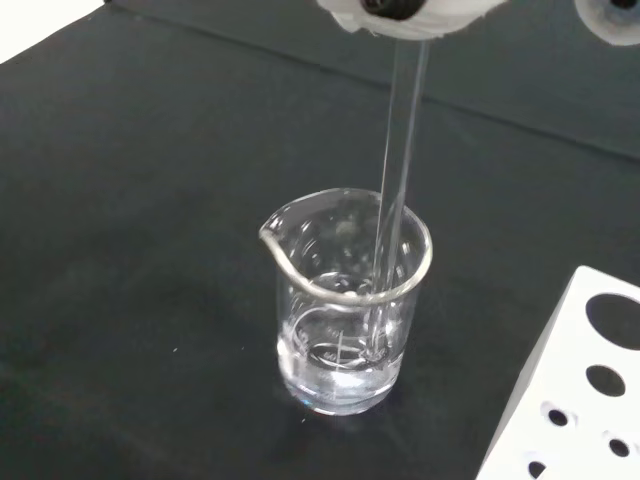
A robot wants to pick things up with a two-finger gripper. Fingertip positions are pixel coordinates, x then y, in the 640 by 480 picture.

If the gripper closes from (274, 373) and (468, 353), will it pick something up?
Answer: No

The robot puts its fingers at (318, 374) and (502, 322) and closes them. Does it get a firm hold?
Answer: No

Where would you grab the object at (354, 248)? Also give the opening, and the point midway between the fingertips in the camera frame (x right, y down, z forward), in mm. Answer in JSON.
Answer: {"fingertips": [[243, 267], [436, 289]], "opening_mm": 90, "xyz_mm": [8, 17, 282]}

